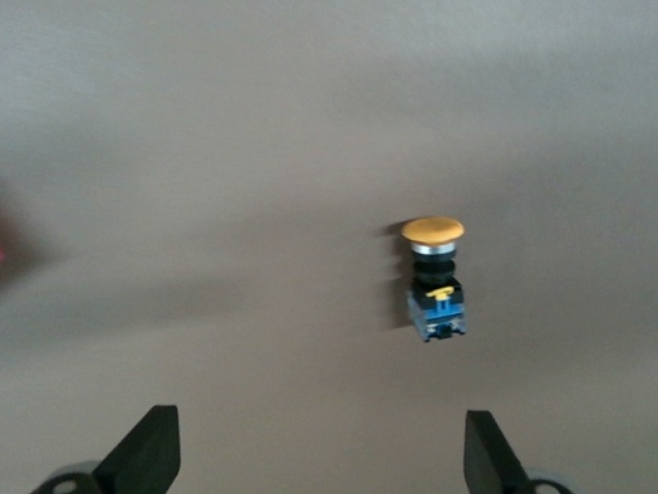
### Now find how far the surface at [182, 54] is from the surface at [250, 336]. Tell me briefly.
distance from the surface at [250, 336] to the surface at [182, 54] is roughly 18.4 centimetres

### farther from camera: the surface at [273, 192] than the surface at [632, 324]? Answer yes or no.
no

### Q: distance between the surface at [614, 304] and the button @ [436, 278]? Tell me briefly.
The distance separating the surface at [614, 304] and the button @ [436, 278] is roughly 17.3 centimetres.

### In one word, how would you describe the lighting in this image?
Dim

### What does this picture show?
A push-button switch with an orange-yellow cap and a blue base lies on a plain grey surface, with two dark gripper fingers at the bottom edge.

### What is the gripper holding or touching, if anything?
Nothing

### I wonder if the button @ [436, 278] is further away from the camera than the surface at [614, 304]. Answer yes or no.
no

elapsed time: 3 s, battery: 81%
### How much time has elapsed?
The elapsed time is 3 seconds.

